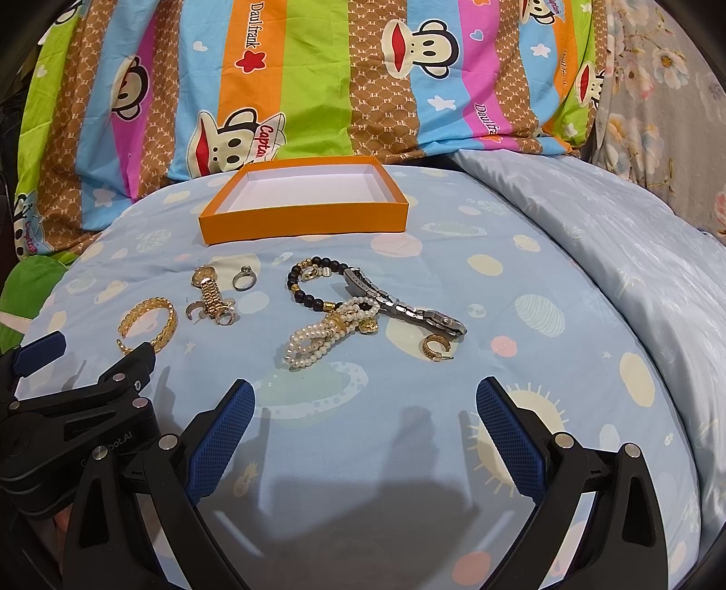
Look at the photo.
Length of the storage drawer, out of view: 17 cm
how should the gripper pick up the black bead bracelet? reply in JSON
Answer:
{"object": "black bead bracelet", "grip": "light pinch on a few beads", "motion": "lift slowly straight up", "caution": "check it isn't snagged on the jewelry touching it"}
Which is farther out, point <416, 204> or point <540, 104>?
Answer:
point <540, 104>
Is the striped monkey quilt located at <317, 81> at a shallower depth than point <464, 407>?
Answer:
nope
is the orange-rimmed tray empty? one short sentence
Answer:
Yes, there's nothing in the tray.
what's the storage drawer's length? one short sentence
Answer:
The storage drawer is 17 cm long.
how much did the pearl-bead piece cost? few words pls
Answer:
Can't tell from a photo.
